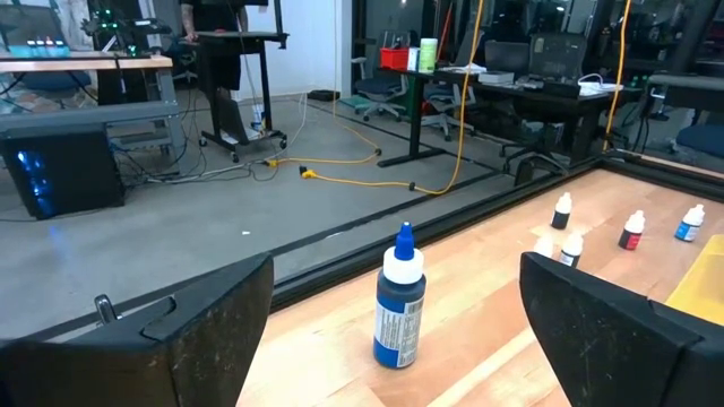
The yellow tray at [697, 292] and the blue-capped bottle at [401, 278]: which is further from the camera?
The yellow tray.
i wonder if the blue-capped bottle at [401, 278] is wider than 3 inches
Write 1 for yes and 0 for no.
0
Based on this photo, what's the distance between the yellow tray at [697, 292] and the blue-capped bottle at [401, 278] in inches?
10.4 inches.
